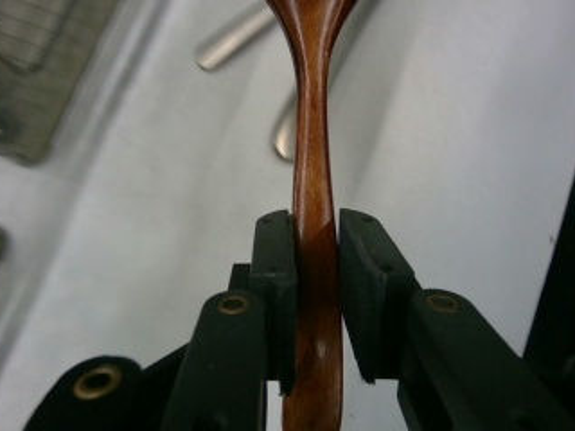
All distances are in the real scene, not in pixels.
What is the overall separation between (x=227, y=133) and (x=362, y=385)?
0.437 ft

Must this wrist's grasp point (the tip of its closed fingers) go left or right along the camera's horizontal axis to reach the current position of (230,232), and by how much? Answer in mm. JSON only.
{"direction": "left", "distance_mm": 35}

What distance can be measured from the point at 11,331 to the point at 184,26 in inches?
6.80

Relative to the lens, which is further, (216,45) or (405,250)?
(216,45)

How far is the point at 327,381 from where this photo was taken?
0.295ft

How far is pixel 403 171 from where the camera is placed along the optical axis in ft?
0.62

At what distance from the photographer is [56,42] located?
17.1 cm

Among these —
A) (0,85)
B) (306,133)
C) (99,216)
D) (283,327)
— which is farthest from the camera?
(99,216)

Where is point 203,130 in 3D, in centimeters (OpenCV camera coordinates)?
(-4.2, -4.3, 19.4)

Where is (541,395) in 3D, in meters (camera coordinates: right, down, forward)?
(0.032, 0.023, 0.049)

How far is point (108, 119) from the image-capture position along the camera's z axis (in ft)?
0.64

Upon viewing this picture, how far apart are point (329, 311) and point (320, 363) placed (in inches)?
0.48

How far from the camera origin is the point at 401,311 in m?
0.07

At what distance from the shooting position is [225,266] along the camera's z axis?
18.2 cm

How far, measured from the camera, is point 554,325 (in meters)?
0.17

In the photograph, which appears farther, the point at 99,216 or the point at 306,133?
the point at 99,216

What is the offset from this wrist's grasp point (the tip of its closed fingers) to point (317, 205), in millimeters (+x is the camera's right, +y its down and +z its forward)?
(-1, -10, -19)

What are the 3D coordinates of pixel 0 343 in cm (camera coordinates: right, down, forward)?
(-13.2, 5.9, 17.7)

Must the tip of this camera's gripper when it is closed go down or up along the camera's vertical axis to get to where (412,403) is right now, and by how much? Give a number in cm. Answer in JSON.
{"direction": "down", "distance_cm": 2.5}

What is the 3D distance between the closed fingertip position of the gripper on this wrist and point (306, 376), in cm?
3.8

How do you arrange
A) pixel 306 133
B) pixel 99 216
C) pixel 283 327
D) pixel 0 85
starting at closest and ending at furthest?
pixel 283 327 < pixel 306 133 < pixel 0 85 < pixel 99 216

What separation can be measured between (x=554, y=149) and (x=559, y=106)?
0.02 metres

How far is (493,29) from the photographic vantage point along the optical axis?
20.2cm

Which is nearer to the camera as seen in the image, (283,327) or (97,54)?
(283,327)

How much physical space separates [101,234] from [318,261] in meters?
0.13

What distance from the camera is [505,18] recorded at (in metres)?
0.20

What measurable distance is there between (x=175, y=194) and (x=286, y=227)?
10.7 cm
